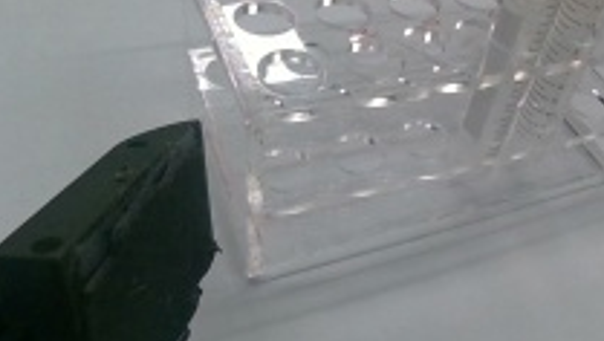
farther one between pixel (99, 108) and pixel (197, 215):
Pixel (99, 108).
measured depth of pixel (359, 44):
7.0 inches.
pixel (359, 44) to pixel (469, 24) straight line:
1.5 inches.
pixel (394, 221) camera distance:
8.8 inches.
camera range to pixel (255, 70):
6.6 inches.
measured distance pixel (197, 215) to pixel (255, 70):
3.2 inches.
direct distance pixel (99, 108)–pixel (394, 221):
4.8 inches.
